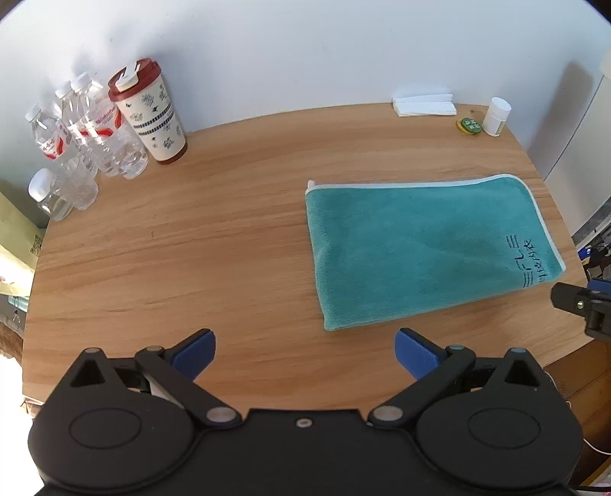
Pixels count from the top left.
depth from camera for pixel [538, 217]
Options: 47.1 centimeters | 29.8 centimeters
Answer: 29.8 centimeters
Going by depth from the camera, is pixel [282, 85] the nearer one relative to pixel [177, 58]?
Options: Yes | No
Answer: No
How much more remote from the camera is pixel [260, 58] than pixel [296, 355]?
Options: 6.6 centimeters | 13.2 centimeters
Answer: 6.6 centimeters
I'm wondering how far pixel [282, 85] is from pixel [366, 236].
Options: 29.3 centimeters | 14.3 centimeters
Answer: 29.3 centimeters
